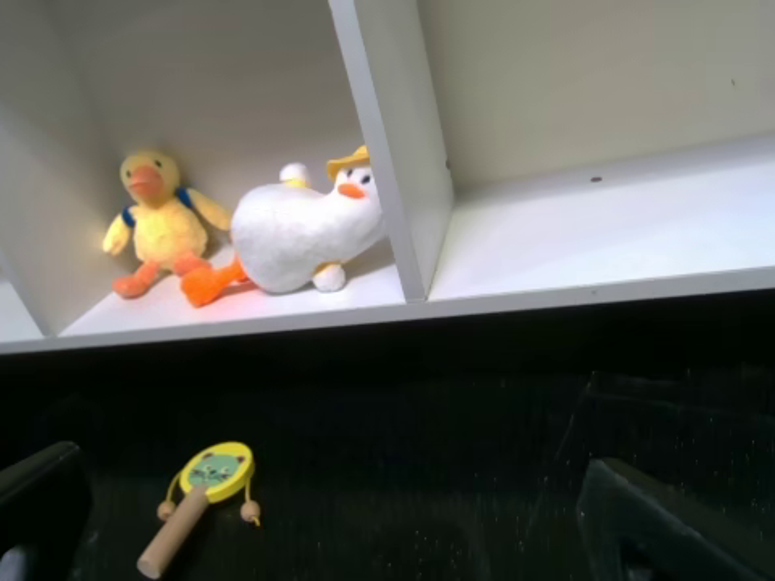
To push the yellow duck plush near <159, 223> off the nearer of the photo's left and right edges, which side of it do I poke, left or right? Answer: right
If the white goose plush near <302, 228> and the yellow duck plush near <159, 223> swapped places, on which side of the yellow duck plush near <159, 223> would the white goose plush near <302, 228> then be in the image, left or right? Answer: left
